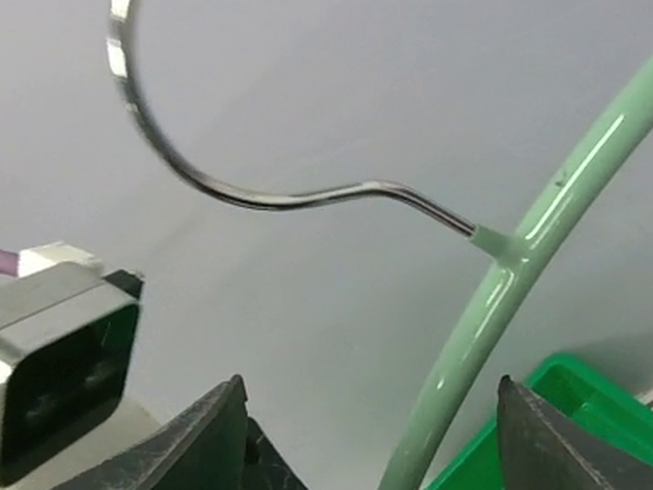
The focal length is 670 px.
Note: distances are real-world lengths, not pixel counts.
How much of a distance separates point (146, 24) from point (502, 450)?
1.156 ft

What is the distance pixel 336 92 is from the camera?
43.3 centimetres

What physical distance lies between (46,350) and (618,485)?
121 mm

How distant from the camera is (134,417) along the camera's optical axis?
0.193m

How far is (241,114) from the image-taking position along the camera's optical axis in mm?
435

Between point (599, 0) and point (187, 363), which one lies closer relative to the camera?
point (599, 0)

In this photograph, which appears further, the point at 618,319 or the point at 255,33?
the point at 618,319

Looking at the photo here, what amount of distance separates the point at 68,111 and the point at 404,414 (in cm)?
36.2

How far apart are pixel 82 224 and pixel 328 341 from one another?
202mm

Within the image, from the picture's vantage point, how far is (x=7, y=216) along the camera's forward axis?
45.8 cm

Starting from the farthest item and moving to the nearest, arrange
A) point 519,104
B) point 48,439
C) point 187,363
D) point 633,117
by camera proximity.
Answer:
point 187,363 > point 519,104 > point 48,439 > point 633,117

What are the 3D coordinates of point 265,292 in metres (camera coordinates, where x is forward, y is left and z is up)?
(0.505, 0.045, -0.037)

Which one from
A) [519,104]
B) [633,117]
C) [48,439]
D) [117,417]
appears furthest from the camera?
[519,104]

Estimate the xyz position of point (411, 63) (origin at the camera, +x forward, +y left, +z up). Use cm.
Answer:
(42.8, -5.4, 11.4)

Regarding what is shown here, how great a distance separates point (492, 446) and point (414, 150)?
0.905ft

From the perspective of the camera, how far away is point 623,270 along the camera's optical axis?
52.3 centimetres

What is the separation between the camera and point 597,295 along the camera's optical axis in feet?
1.753

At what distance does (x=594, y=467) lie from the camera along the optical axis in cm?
8.8

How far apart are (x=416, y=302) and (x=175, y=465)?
0.437m

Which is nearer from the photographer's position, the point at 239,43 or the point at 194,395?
the point at 239,43

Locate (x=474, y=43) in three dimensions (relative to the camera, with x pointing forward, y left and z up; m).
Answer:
(0.424, -0.094, 0.127)

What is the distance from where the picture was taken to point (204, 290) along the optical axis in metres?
0.499

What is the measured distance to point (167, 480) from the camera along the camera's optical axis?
0.298 feet
